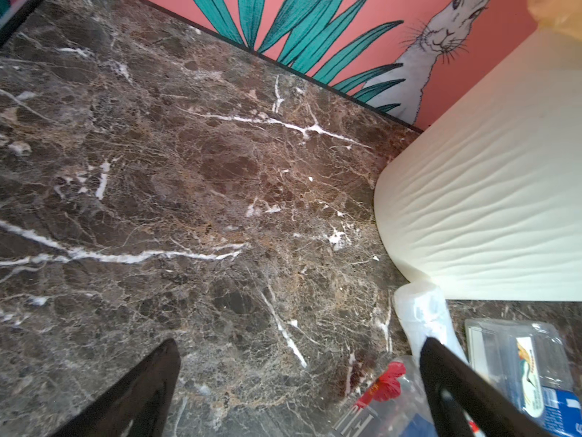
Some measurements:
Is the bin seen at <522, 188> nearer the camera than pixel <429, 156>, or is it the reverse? The bin seen at <522, 188>
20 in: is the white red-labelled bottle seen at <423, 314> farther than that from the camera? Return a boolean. False
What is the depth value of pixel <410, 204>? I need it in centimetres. 29.2 cm
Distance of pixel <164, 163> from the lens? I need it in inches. 10.9 in
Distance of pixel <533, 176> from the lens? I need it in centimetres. 17.7 cm
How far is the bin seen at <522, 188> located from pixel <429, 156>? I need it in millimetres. 100 mm
